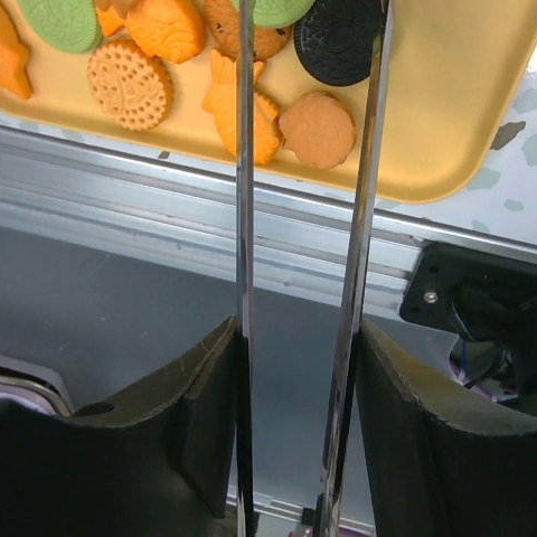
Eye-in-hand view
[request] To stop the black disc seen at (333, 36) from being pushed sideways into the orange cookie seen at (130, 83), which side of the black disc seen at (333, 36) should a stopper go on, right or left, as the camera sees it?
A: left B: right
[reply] A
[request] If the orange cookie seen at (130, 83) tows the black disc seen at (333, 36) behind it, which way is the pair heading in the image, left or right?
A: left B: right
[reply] A
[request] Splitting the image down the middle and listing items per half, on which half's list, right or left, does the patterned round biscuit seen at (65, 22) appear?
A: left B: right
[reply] A
